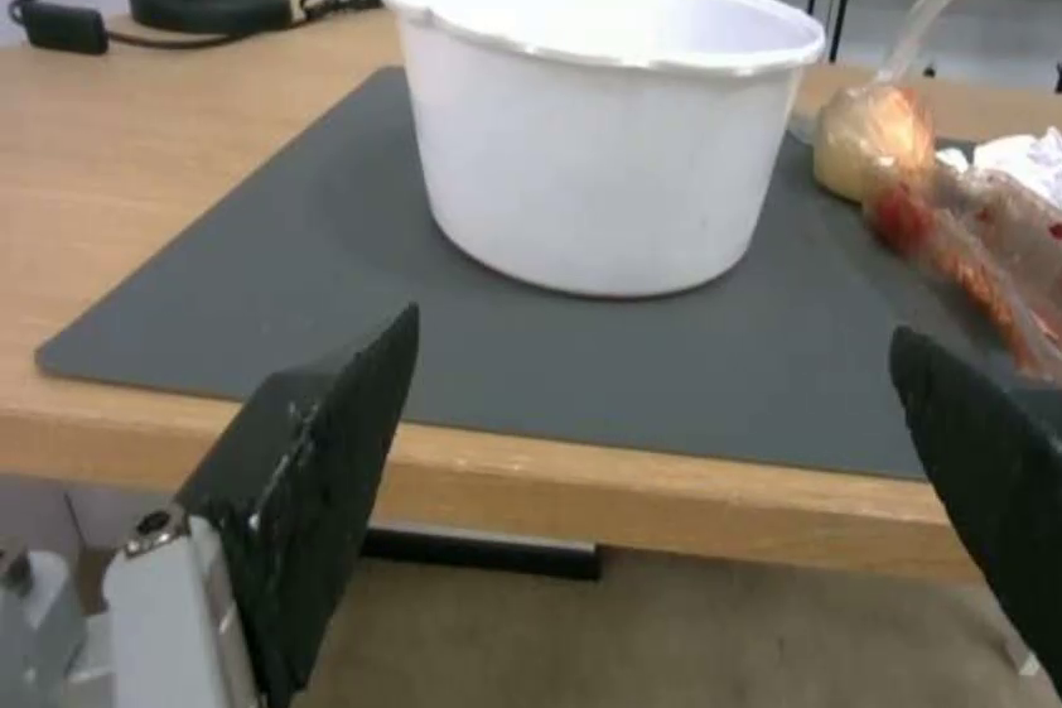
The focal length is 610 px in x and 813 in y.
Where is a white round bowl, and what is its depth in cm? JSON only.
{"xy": [599, 128], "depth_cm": 25.3}
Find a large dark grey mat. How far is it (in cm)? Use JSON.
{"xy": [317, 278], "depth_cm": 29.5}
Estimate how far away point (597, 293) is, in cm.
30.2
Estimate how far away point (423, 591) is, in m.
1.158
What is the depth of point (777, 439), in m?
0.243
